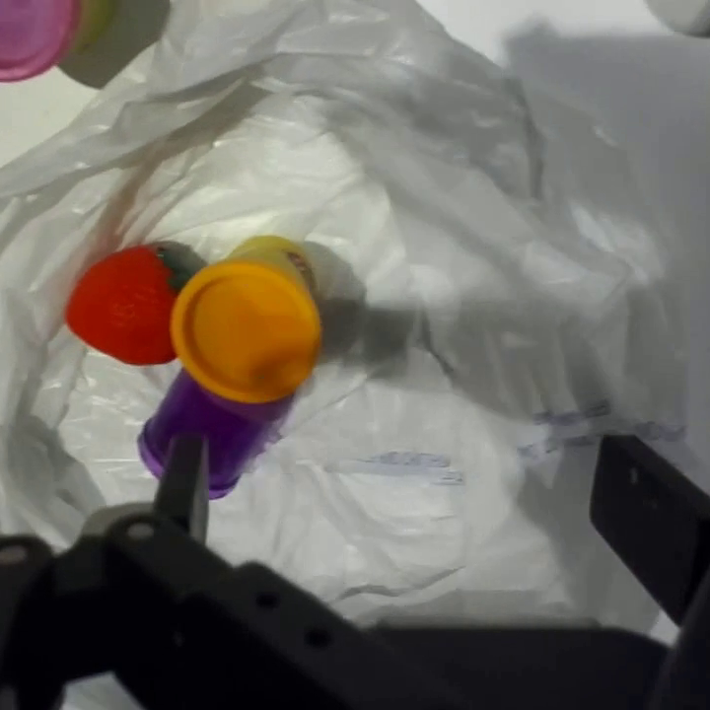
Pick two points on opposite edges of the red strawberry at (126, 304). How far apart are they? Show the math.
True size ≈ 4.4 cm
Endpoints: (115, 358), (139, 244)
Size in pixels = √((139 - 115)² + (358 - 244)²) = 116 px
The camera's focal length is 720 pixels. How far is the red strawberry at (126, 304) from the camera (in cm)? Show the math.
Depth = focal length · true size / size in pixels = 720 · 4.4 / 116 = 27.3 cm
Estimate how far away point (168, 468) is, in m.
0.14
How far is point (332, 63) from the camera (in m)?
0.19
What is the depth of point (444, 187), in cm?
24.3
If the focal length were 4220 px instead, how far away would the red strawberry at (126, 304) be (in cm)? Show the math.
Depth = focal length · true size / size in pixels = 4220 · 4.4 / 116 = 160.1 cm
